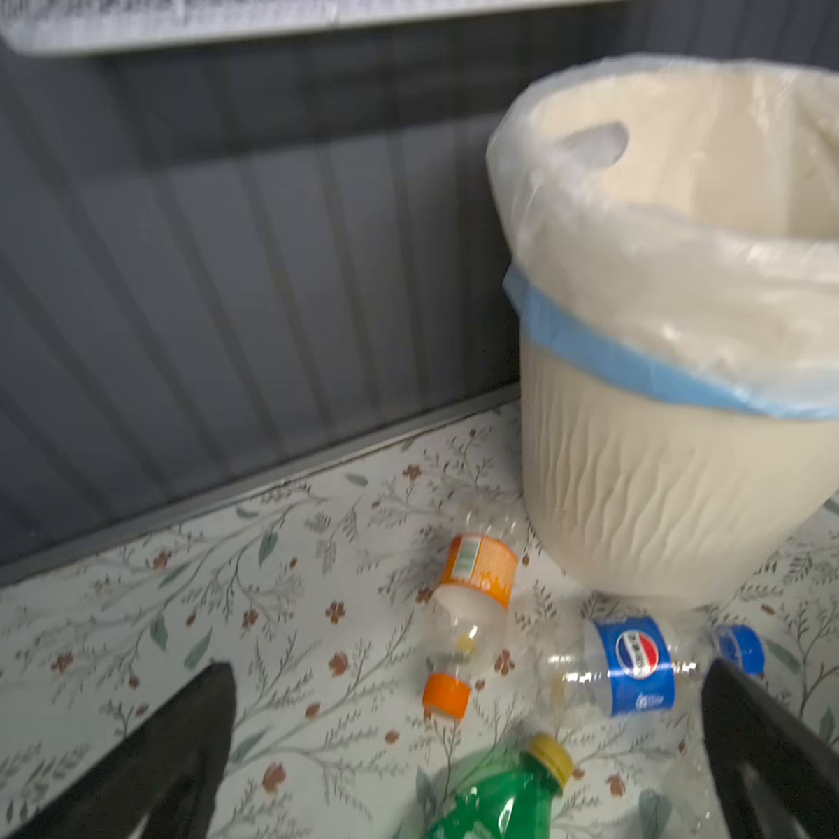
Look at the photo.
Query: whats the distance to the orange cap at (x=448, y=691) from the gripper fingers
Answer in a sentence.
Result: The Euclidean distance from the gripper fingertips to the orange cap at (x=448, y=691) is 9.6 inches.
Query: The green bottle at (x=504, y=808) left of the gripper?
Result: no
Query: Would the gripper still be short of the orange-label bottle at (x=481, y=561) after advancing 3 inches in the direction it points?
Result: yes
Query: how far is the green bottle at (x=504, y=808) in front of gripper along the direction its pointing
Answer in a sentence.
Result: The approach-axis offset between the TCP and the green bottle at (x=504, y=808) is 3.6 inches.
Query: Is the green bottle at (x=504, y=808) higher or lower than the gripper's aim point in the wrist camera, and by what distance? Answer in a sentence.
Result: The vertical component of the green bottle at (x=504, y=808)'s offset from the gripper axis, in the wrist image, is 8.9 inches down.
Query: Relative to my fingertips, how far to the side is the orange-label bottle at (x=481, y=561)? Answer in a sentence.
Result: Laterally, the orange-label bottle at (x=481, y=561) lies away from the gripper tips by 0.6 inches to the right.
